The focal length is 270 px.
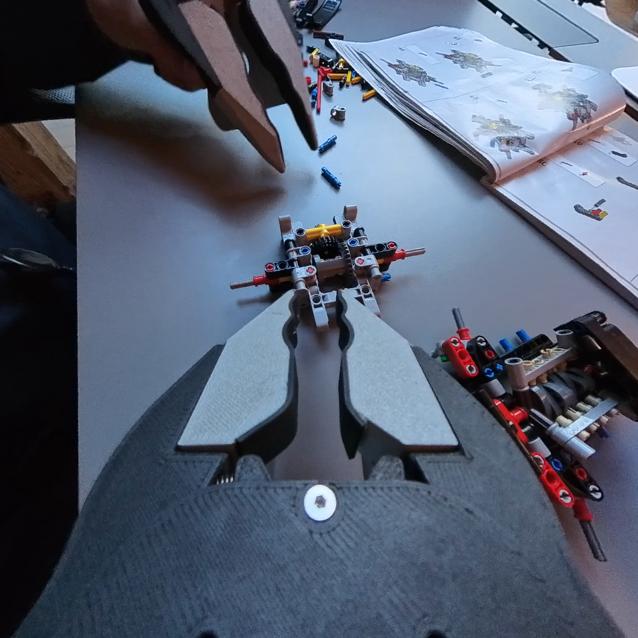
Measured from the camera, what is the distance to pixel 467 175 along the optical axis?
0.823 feet

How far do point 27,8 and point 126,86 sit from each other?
0.08m

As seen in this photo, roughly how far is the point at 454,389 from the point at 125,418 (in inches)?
6.48

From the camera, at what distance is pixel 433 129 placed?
10.32 inches

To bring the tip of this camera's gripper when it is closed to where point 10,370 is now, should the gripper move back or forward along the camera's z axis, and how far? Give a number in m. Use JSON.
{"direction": "forward", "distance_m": 0.028}

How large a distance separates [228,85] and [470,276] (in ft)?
0.70

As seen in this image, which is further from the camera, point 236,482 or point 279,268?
point 279,268

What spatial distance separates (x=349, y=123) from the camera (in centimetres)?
27.4

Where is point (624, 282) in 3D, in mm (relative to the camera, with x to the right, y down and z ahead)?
(230, -27, 201)

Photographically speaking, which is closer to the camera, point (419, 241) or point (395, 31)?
point (419, 241)

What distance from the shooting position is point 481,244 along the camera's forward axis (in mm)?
217

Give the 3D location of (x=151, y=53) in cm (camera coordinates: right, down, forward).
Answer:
(-13.4, -21.1, 21.3)

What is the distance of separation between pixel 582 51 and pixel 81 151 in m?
0.64

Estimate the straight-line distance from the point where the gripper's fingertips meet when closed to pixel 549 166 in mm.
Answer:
277

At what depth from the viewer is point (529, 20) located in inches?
16.19

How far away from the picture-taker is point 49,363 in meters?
0.20

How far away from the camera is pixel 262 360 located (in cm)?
8.8

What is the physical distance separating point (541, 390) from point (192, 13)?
291 mm

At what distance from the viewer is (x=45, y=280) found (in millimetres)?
199

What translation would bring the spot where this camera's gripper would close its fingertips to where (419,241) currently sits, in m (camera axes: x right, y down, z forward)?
(0.081, -0.048, 0.061)

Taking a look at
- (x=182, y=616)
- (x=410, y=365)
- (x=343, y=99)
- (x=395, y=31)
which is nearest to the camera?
(x=182, y=616)

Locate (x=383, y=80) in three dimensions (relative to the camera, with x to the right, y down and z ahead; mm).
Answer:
(73, -268, 301)

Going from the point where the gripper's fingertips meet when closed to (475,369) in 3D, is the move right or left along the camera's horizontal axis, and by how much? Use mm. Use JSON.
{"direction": "right", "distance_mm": 84}

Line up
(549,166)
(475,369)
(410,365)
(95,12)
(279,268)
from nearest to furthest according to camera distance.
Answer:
(410,365)
(475,369)
(279,268)
(95,12)
(549,166)

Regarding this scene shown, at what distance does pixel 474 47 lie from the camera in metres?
0.35

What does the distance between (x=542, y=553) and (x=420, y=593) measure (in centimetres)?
2.5

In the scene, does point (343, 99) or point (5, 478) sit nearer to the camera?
point (5, 478)
